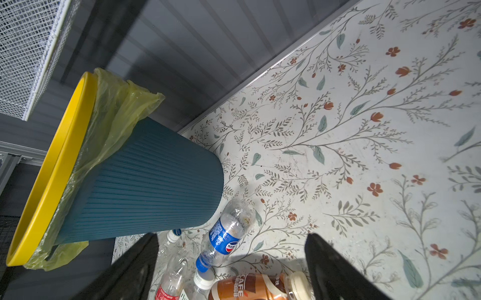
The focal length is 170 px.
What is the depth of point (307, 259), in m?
0.094
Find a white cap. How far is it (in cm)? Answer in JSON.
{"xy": [204, 279], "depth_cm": 33.3}
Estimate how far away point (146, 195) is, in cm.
26.8
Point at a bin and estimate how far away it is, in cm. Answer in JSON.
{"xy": [154, 188], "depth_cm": 27.5}
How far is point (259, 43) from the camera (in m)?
0.424
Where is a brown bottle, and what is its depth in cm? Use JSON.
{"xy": [251, 286], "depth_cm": 26.3}
